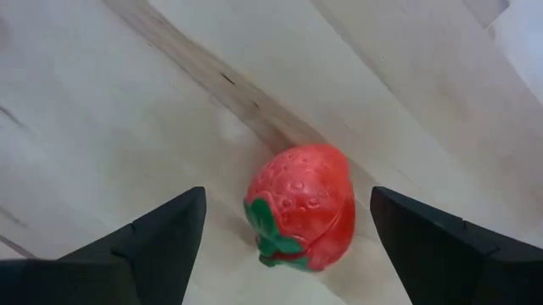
The red toy strawberry at (299, 204) has a width of 3.9 centimetres.
The image puts the red toy strawberry at (299, 204) at a depth of 9.2 centimetres.
